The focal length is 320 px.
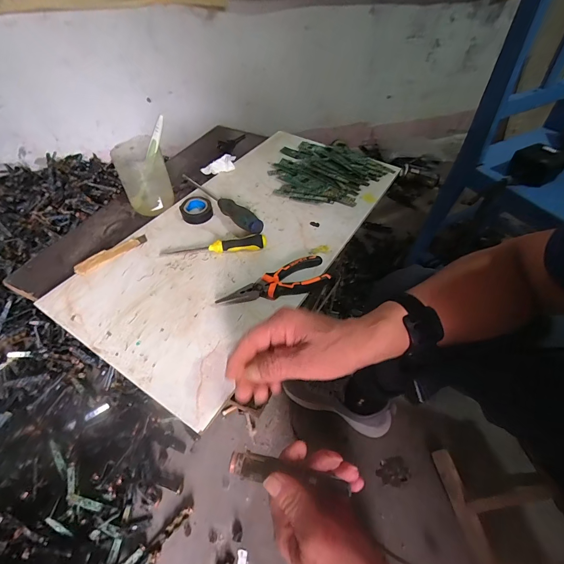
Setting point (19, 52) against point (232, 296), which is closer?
point (232, 296)

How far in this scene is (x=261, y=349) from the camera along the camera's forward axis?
0.30 metres

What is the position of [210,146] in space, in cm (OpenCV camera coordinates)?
(-15.1, -28.4, 66.7)

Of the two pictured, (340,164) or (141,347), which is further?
(340,164)

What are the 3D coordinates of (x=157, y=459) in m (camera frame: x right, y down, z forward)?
(-0.267, 0.379, 0.678)

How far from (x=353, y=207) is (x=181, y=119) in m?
0.96

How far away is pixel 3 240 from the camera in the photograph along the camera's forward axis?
1039mm

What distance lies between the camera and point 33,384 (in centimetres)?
75.2

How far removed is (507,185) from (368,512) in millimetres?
697

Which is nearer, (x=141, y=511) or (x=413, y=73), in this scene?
(x=141, y=511)

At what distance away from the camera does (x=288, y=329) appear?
285mm

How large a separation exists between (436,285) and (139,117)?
121.3 centimetres

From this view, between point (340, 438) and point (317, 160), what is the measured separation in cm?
61.2

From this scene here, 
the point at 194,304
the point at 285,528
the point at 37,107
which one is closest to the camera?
the point at 285,528

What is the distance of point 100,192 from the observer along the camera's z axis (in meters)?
1.14

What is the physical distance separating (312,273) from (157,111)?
1.04 metres

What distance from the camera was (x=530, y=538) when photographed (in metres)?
0.57

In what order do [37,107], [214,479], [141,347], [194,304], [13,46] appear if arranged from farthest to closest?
[37,107]
[13,46]
[214,479]
[194,304]
[141,347]

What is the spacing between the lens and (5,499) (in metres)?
0.59

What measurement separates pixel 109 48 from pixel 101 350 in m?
1.04

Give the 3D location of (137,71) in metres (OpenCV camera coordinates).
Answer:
(-0.466, -0.681, 1.024)

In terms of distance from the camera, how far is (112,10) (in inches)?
34.95

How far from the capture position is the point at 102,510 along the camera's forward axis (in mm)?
602
